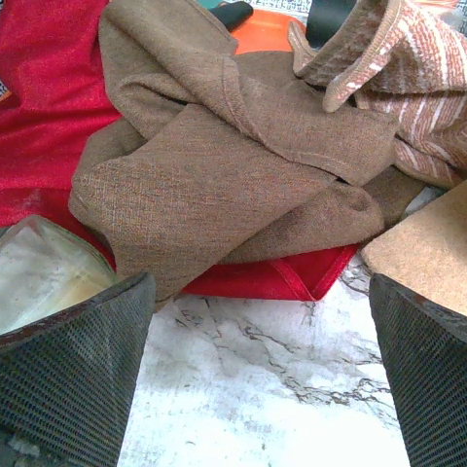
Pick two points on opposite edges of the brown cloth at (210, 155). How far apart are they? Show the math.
Actual span ≈ 17.1 cm
Edges: (92, 135), (367, 183)
Span in pixels = sqrt((367 - 92)^2 + (183 - 135)^2) = 279 px
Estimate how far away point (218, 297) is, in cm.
23.1
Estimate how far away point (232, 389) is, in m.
0.202
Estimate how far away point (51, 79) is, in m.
0.285
